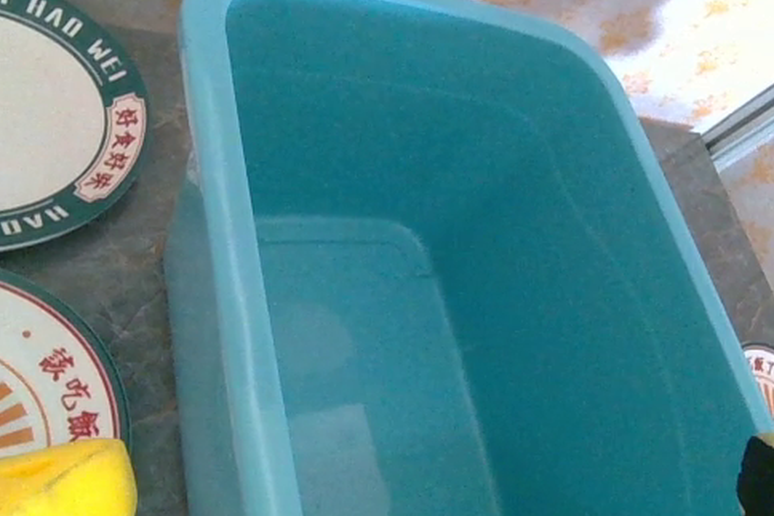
To back off from the green-rimmed plate at (32, 95), should the gripper slide right or left? -> right
which way should the gripper go, right or left, to give the orange-patterned plate at (18, 377) more room? -> right
To bring the orange-patterned plate at (18, 377) over to the green-rimmed plate at (32, 95), does the robot need to move it down or up in the image? -> up
moving the gripper 0.2 meters forward: do the fingertips end up past the green-rimmed plate at (32, 95)? -> no
